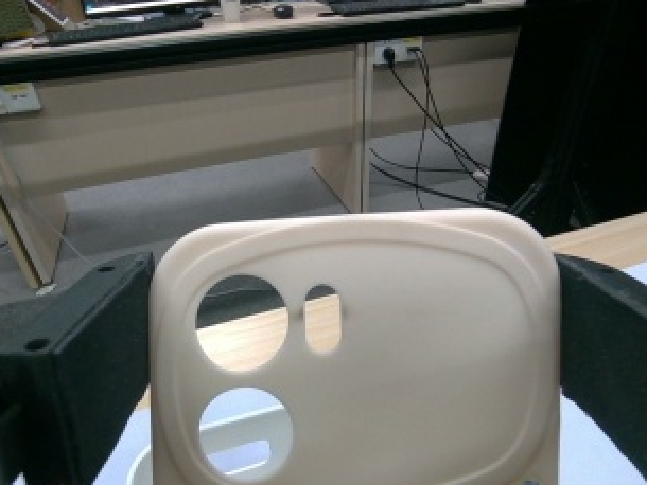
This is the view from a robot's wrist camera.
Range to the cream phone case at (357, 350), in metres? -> Approx. 0.09 meters.
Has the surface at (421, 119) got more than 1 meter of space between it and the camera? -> Yep.
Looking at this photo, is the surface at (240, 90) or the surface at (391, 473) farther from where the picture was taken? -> The surface at (240, 90).
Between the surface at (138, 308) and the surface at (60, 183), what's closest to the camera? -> The surface at (138, 308).
